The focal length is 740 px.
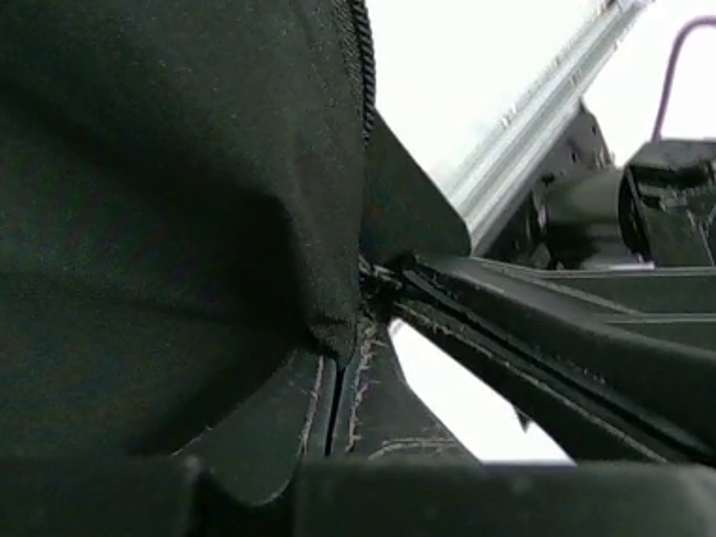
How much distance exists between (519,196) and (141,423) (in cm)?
32.3

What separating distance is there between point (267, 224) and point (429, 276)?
1.39 inches

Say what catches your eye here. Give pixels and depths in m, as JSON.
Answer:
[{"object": "aluminium rail", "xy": [542, 126], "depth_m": 0.490}]

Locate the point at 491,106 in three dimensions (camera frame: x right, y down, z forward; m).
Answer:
(0.084, -0.102, 0.457)

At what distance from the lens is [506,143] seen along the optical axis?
0.472 m

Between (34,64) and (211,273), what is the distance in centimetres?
5.7

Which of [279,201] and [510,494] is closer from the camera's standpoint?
[510,494]

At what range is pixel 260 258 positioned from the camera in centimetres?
16.2

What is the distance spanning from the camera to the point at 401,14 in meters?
0.392

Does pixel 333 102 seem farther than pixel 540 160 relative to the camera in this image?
No

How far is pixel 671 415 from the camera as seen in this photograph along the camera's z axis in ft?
0.376

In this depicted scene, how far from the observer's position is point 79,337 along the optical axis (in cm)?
17.4

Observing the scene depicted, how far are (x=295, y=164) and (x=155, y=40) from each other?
36 mm

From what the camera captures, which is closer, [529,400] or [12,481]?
[12,481]

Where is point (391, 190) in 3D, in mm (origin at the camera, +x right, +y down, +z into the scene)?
(7, -17, 158)

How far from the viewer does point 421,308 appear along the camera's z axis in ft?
0.483

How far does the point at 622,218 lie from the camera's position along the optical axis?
0.417m

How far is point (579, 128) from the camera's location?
515 millimetres
